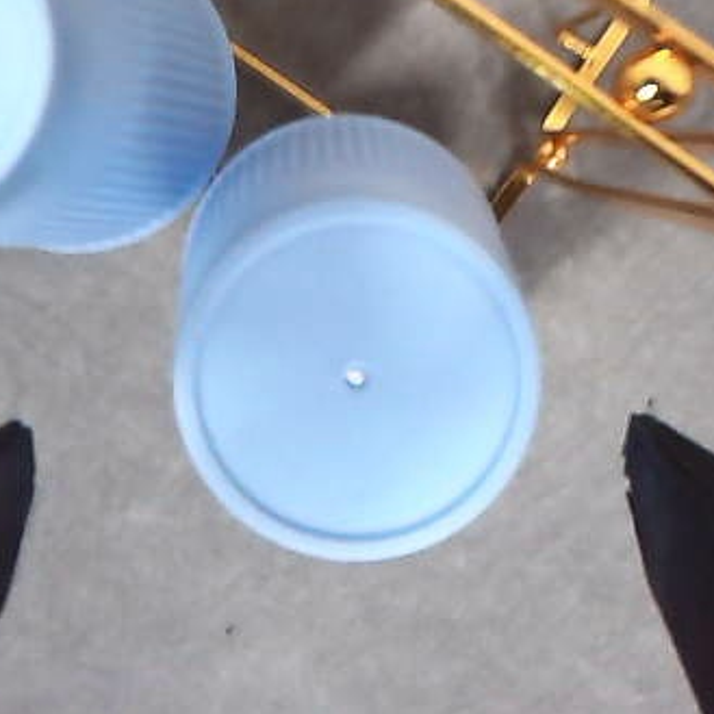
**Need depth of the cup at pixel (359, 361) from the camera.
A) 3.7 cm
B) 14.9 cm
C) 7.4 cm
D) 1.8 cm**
B)

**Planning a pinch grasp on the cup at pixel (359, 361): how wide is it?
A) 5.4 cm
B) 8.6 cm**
A)

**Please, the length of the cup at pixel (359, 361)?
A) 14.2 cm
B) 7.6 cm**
B)

